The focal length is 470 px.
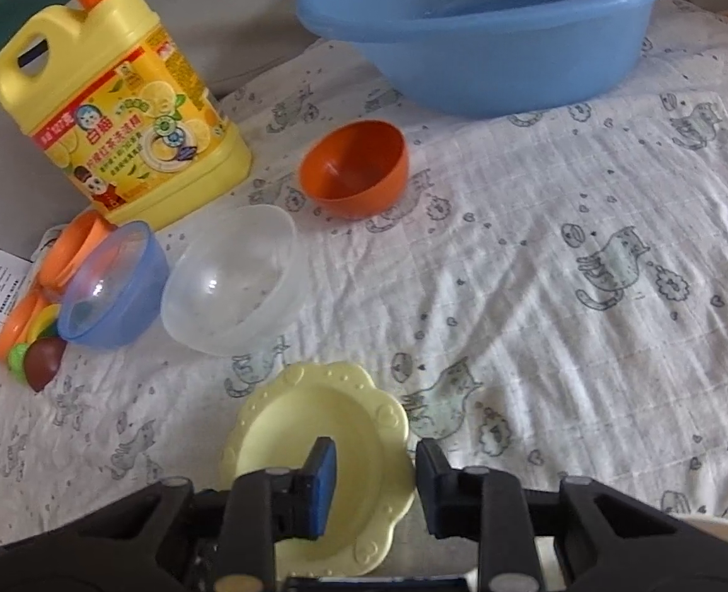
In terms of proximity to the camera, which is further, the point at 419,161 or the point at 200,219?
the point at 200,219

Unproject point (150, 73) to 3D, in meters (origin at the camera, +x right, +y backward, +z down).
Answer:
(-0.155, -0.289, -0.165)

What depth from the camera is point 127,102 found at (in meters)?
0.299

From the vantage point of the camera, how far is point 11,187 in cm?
51.9

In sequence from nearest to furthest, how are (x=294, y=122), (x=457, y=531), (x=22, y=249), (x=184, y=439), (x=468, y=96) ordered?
1. (x=457, y=531)
2. (x=184, y=439)
3. (x=468, y=96)
4. (x=294, y=122)
5. (x=22, y=249)

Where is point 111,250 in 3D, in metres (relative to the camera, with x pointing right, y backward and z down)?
(-0.204, -0.339, -0.040)

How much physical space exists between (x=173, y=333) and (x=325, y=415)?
0.383 feet

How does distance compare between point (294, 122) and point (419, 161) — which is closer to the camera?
point (419, 161)

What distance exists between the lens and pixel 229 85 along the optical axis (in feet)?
1.426

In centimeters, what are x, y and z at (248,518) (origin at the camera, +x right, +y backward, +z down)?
(-2.0, -7.3, 3.8)

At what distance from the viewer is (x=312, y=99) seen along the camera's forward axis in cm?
38.3

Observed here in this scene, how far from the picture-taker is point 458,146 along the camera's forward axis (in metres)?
0.279

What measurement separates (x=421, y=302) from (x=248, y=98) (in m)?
0.304

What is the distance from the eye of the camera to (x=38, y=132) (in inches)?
11.92

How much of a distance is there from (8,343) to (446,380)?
1.632ft

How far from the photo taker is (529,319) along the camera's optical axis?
0.198 metres

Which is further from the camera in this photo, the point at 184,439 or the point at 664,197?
the point at 184,439

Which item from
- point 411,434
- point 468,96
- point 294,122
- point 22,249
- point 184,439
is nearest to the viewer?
point 411,434

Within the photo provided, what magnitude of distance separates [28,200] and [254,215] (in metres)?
0.504

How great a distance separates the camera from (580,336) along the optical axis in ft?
0.599

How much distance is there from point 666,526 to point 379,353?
168 mm

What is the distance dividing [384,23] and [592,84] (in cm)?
13.3

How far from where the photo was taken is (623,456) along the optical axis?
5.79 inches
